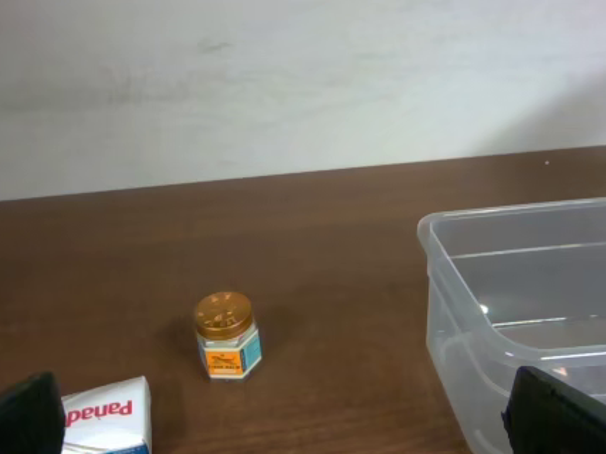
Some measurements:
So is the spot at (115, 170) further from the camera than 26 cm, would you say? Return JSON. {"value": true}
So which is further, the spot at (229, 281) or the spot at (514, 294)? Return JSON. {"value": "spot at (229, 281)"}
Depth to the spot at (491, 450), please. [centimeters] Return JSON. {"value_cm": 24.8}
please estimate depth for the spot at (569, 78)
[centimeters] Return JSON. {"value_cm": 60.4}
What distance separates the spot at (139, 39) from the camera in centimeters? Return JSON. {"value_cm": 53.3}
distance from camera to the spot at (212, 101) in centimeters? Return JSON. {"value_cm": 57.3}
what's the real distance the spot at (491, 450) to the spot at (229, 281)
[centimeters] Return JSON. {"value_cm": 24.9}
